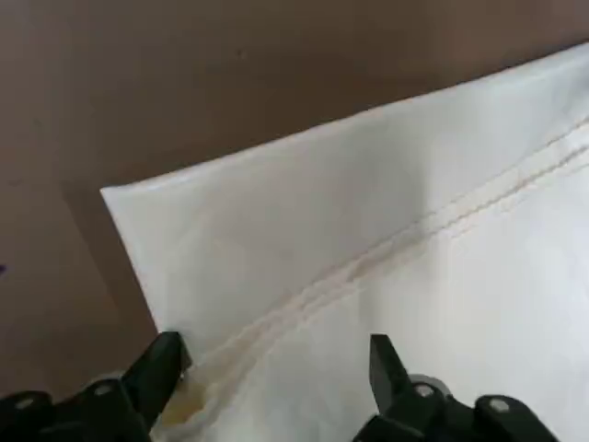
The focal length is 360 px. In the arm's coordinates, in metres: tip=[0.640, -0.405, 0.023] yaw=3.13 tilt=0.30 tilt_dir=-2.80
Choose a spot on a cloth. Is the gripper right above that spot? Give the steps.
Cloth: at (421, 220)
Spot straight below the gripper: (271, 333)
Offset right in the picture ≈ 0.081 m
Offset up in the picture ≈ 0.052 m
Picture right, in the arm's axes = (cos(yaw), sin(yaw)) = (cos(3.13), sin(3.13)) = (-1.000, 0.012)
Picture up, in the arm's axes = (-sin(yaw), cos(yaw)) = (-0.012, -1.000)
Move = offset right × picture right + offset up × picture up = 0.081 × (-1.000, 0.012) + 0.052 × (-0.012, -1.000) = (-0.082, -0.051) m
New position = tip + move = (0.640, -0.405) + (-0.082, -0.051) = (0.558, -0.456) m
Distance to move = √((-0.082)² + (-0.051)²) = 0.097 m
Lined up (within 0.02 m)? 0.097 ≥ 0.02, so no
